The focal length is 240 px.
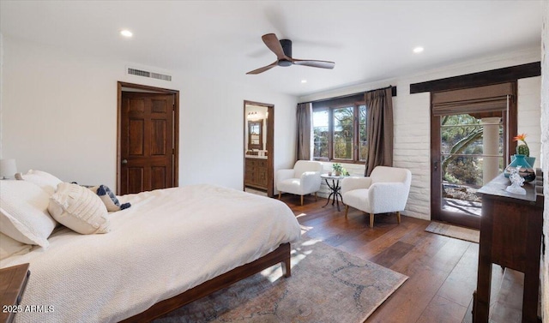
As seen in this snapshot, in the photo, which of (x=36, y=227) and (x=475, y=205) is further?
(x=475, y=205)

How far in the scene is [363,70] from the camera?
3.75 metres

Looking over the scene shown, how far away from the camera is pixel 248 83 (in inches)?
182

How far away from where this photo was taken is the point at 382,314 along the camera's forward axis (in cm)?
168

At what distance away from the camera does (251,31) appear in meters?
2.48

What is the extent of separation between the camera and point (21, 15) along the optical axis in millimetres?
2203

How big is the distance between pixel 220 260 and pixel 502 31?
11.6ft

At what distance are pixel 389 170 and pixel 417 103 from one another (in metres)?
1.20

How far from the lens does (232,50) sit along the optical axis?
3006mm

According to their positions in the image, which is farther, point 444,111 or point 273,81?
point 273,81

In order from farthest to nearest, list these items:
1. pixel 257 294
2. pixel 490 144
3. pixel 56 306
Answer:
1. pixel 490 144
2. pixel 257 294
3. pixel 56 306

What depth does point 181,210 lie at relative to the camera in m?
1.87

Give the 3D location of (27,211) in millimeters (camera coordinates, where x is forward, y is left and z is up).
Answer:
(1238, 1299, -262)

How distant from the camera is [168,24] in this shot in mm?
2365

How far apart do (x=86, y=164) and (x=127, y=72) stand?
1410 millimetres

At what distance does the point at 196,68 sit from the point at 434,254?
405 centimetres

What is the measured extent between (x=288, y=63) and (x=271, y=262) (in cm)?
210

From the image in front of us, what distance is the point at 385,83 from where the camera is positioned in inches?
167

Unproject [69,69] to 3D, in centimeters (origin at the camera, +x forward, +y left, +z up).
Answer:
(301, 263, 118)

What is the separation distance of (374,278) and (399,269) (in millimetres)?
362

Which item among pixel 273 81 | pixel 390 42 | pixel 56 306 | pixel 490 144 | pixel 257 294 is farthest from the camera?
pixel 273 81

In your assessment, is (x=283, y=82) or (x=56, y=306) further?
(x=283, y=82)

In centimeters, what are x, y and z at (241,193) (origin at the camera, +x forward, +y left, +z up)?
(248, 35, -34)
